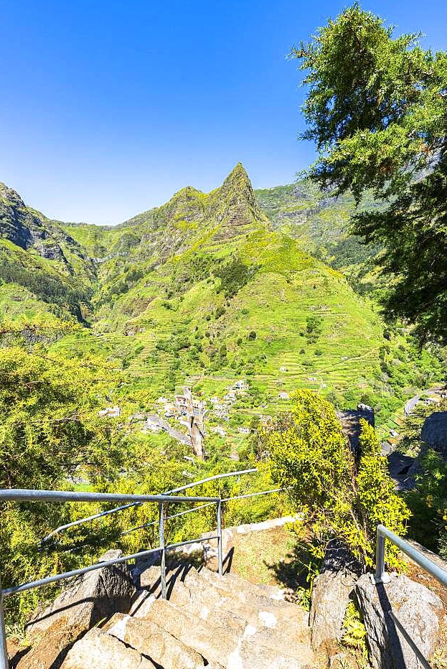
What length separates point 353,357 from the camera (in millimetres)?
79645

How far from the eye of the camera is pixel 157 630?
248cm

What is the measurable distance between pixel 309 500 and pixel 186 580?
5.48 ft

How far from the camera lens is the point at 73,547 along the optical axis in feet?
22.8

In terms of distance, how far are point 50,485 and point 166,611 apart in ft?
18.9

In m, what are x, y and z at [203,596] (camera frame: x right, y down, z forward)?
(-0.22, 2.83, 3.57)

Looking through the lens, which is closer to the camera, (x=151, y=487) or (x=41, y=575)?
(x=41, y=575)

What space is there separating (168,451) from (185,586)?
29.6 meters

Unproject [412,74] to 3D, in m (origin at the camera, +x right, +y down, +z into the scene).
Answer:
(3.04, -4.16, 5.42)

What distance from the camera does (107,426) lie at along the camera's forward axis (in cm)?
842

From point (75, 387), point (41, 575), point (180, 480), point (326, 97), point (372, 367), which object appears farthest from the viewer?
point (372, 367)

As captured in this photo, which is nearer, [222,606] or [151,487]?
[222,606]

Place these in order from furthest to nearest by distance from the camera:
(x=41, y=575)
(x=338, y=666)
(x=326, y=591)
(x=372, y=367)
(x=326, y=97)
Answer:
(x=372, y=367), (x=326, y=97), (x=41, y=575), (x=326, y=591), (x=338, y=666)

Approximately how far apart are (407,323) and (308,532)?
15.7 ft

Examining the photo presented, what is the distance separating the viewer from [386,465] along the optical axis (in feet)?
12.3

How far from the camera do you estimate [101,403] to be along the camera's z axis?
8.78 metres

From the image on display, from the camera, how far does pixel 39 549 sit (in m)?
5.19

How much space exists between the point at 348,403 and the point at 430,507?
57.6 meters

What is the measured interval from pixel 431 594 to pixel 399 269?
5.25m

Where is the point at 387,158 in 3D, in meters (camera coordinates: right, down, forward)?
(2.50, -2.66, 5.13)

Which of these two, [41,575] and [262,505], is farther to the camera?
[262,505]

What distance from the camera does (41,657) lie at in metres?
2.21

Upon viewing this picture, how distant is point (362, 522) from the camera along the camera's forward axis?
3558 mm
